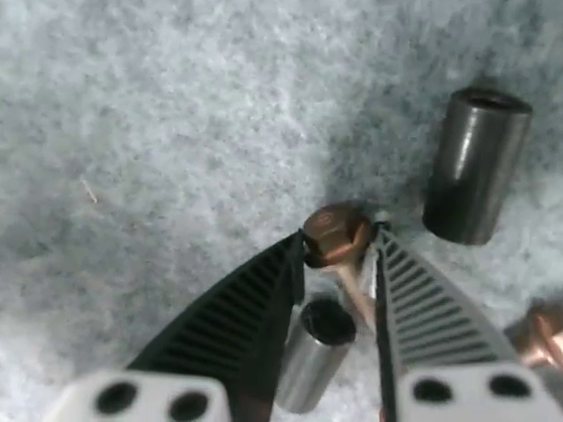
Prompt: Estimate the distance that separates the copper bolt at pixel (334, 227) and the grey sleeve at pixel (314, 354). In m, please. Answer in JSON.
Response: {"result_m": 0.043}

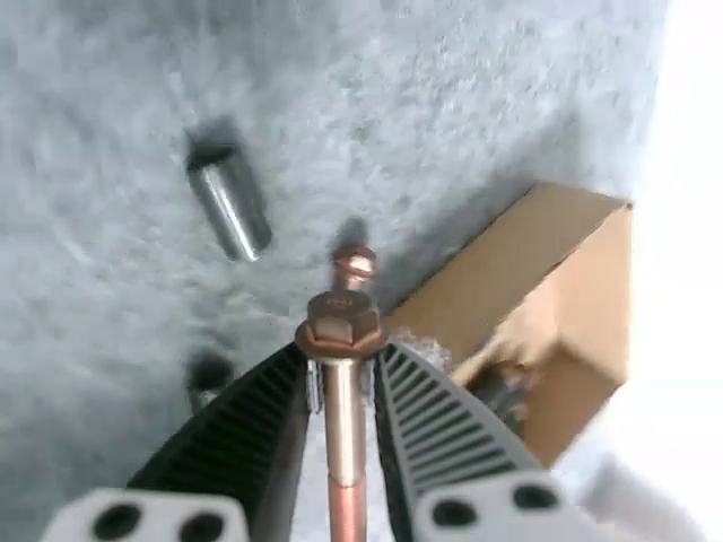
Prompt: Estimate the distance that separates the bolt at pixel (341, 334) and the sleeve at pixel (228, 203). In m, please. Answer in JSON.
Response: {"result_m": 0.076}

